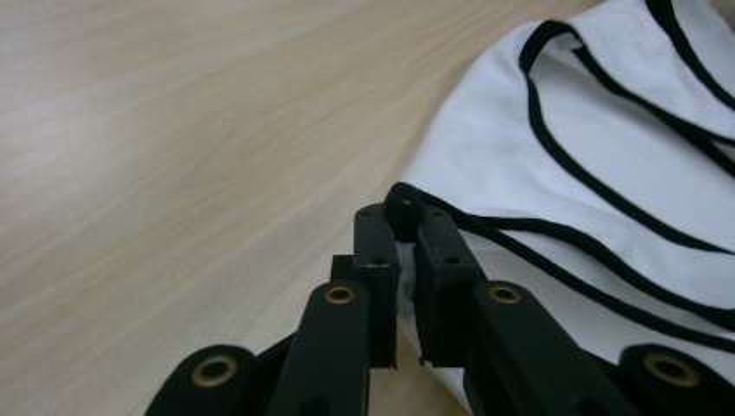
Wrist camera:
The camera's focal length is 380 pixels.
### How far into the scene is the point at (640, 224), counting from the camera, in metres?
~0.167 metres

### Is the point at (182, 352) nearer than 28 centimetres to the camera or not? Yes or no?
yes

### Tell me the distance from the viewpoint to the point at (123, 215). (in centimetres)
~13.6 centimetres

